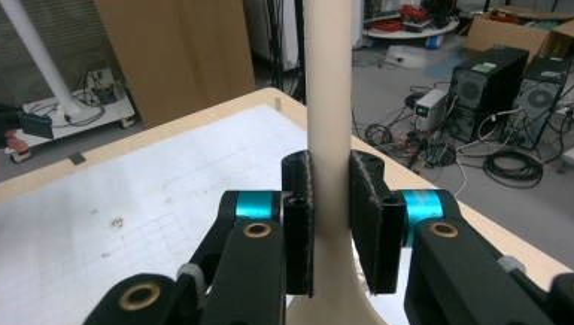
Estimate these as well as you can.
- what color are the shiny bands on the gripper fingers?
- Teal blue
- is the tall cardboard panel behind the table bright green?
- No, it's brown
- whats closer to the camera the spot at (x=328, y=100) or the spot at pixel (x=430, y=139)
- The spot at (x=328, y=100)
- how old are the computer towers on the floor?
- Can't tell their age from a photo.
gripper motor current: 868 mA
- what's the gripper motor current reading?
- 868 mA
